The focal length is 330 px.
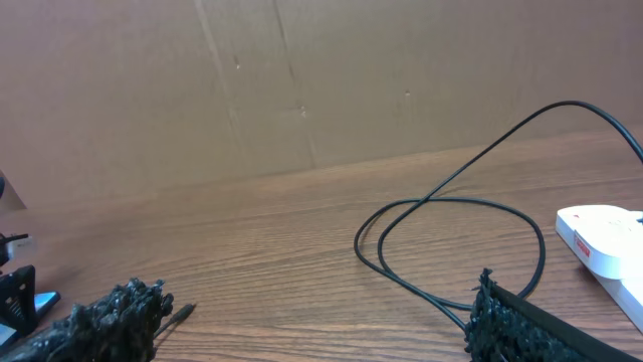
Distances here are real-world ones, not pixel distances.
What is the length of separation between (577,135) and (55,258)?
91.2cm

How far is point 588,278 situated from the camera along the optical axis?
11.36 inches

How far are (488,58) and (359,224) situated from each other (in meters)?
0.341

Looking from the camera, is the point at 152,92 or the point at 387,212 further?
the point at 152,92

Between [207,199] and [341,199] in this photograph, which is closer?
[341,199]

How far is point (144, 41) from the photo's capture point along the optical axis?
0.615 m

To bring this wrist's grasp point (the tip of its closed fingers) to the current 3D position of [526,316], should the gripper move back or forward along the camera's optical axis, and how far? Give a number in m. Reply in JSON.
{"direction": "back", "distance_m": 0.022}

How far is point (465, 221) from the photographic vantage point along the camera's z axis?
39.8cm

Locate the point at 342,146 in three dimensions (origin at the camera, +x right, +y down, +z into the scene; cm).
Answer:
(4.5, -6.4, 62.8)

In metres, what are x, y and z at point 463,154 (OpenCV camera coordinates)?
(0.249, -0.043, 0.558)

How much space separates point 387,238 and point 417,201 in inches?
3.54

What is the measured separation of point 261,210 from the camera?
55.0 cm

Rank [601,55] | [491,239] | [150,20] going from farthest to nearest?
[150,20] > [601,55] > [491,239]

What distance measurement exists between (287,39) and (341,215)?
0.319m

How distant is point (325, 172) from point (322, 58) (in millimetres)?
206

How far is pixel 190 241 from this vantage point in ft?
1.683

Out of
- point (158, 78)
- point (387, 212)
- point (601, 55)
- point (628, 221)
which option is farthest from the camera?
point (158, 78)

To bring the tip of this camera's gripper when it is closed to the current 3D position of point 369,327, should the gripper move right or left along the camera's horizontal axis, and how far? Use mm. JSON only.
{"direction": "right", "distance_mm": 47}

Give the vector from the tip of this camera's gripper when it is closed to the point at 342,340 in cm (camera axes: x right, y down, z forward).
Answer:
(2.1, 11.0, 19.7)

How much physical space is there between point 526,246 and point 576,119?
12.92 inches

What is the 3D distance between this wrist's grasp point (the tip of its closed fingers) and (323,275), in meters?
0.290

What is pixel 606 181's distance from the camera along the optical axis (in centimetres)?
40.3

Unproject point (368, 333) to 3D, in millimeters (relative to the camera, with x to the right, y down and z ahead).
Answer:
(45, 138, 292)

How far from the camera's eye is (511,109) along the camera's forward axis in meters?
0.542

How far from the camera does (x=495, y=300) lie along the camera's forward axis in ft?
0.276

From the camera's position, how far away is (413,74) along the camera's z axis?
549 millimetres
